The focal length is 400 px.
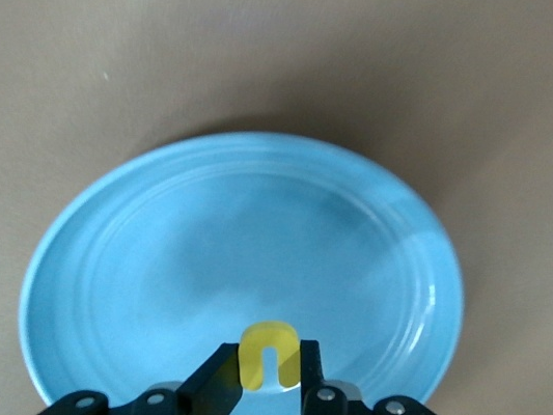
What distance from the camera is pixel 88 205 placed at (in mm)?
154

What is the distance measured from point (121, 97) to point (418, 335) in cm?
17.5

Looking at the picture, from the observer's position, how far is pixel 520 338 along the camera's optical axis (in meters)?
0.23

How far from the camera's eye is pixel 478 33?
0.16 metres

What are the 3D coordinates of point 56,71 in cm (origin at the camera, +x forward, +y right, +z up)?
(15.5, -8.4, 5.2)

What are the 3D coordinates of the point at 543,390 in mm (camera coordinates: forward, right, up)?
(246, 169, -116)

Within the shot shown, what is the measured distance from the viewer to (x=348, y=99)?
0.550ft

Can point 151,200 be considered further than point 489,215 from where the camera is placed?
No

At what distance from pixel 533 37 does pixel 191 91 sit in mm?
144

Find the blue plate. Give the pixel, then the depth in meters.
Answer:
(237, 239), 0.182 meters

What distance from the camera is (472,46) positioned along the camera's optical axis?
0.537 feet

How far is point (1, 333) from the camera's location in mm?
197

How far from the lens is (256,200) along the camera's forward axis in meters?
0.17

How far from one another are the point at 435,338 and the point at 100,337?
16.2cm

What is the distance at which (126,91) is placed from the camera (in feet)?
0.53

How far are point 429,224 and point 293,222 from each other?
0.192 feet

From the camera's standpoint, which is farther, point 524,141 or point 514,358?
point 514,358

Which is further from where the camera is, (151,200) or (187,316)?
(187,316)
